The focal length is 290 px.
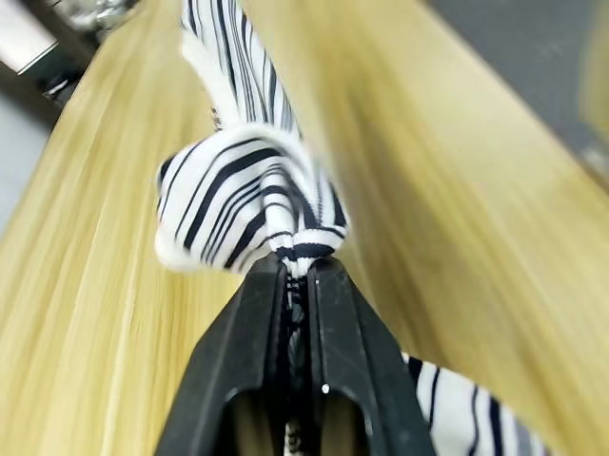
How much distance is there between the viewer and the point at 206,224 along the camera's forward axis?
118 mm

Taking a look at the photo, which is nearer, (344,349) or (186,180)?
(344,349)

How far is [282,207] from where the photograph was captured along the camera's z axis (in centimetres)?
9.7

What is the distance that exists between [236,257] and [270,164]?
4.0 centimetres

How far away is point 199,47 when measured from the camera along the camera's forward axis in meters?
0.151

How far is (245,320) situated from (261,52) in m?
0.132

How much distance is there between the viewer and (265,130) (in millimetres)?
114

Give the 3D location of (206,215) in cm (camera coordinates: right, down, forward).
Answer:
(-4.1, -1.1, 11.7)

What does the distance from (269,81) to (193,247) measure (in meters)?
0.081

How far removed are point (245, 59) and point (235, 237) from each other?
0.291 feet

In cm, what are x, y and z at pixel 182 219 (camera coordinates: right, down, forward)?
(-5.2, -1.0, 12.0)

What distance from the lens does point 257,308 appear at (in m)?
0.063

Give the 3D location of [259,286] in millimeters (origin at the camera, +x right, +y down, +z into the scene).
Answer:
(-12, 11, 70)

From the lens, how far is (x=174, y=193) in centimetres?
12.1

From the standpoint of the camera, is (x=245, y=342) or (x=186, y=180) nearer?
(x=245, y=342)

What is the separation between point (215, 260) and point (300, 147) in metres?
0.058

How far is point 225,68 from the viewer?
0.140 meters

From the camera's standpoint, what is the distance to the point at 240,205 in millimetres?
112

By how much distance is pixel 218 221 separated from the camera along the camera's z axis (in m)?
0.116
